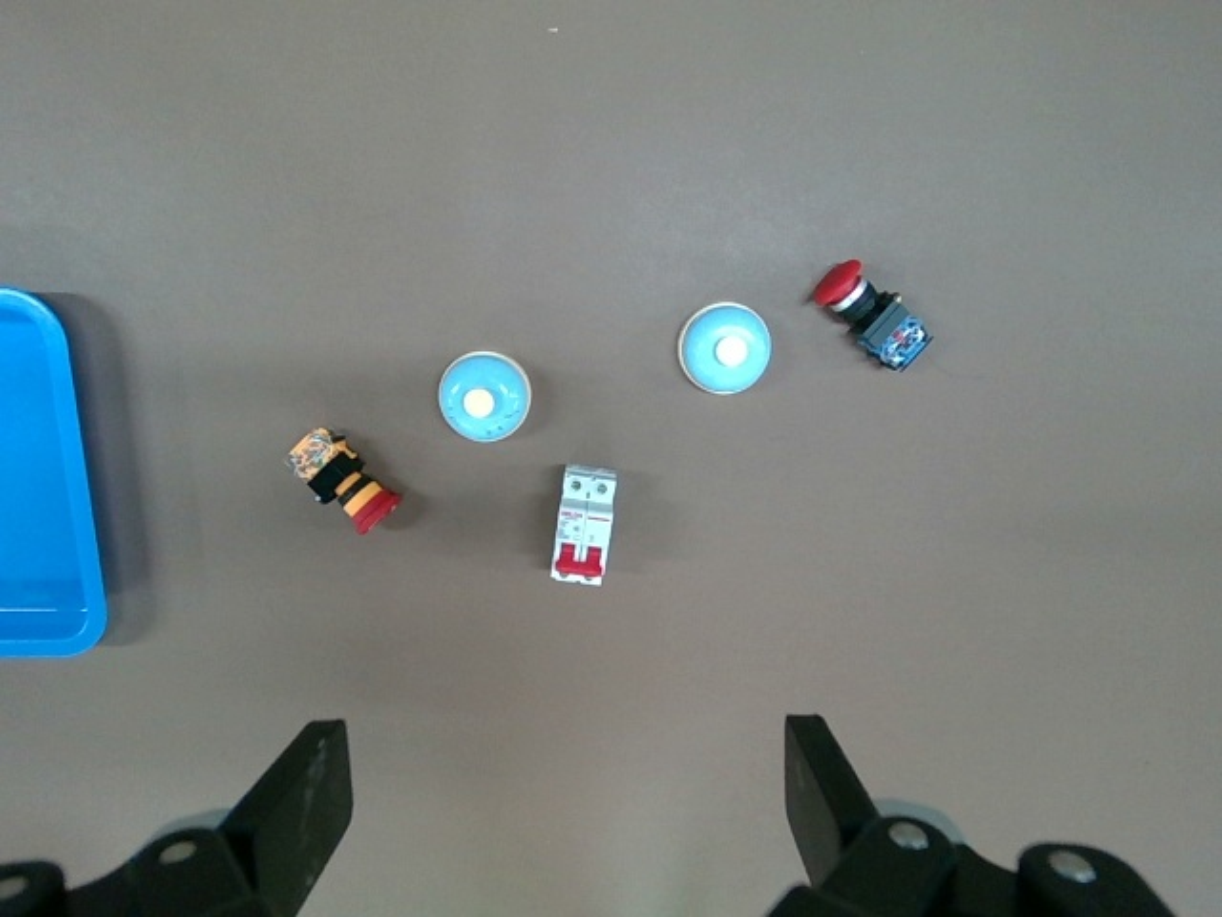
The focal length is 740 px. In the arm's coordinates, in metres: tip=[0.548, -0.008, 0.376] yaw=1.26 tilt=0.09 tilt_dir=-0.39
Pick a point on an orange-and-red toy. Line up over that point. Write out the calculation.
Orange-and-red toy: at (319, 459)
Where the gripper would land: (598, 437)
Offset right in the picture ≈ -0.191 m
Offset up in the picture ≈ -0.007 m
Picture right, in the arm's axes = (cos(yaw), sin(yaw)) = (cos(1.26), sin(1.26)) = (0.306, 0.952)
Picture up, in the arm's axes = (-sin(yaw), cos(yaw)) = (-0.952, 0.306)
Move = offset right * picture right + offset up * picture up = -0.191 * (0.306, 0.952) + (-0.007) * (-0.952, 0.306) = (-0.052, -0.184) m
New position = tip + move = (0.548, -0.008) + (-0.052, -0.184) = (0.496, -0.192) m
Length of the move = sqrt((-0.052)^2 + (-0.184)^2) = 0.191 m
Lined up to begin with (within 0.02 m)? 0.191 >= 0.02, so no
